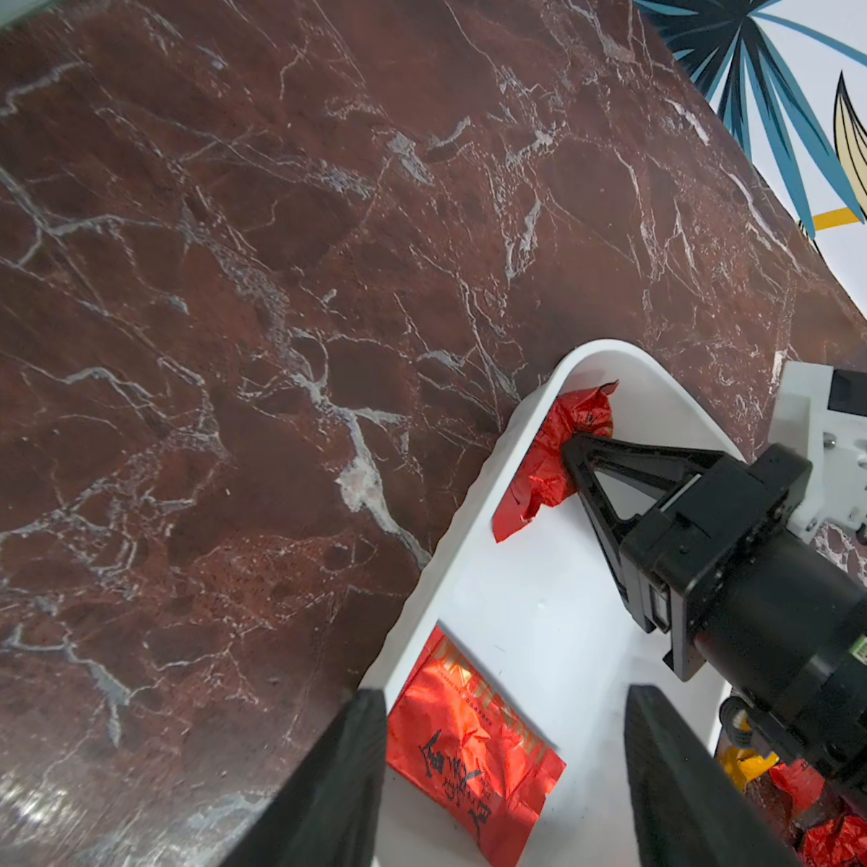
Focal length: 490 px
[INFO] L/R of the red sachet at (459, 745) w.r.t. gripper: left
[INFO] jaw tips to the red sachet at (459, 745) forward along the gripper's axis: 0.08 meters
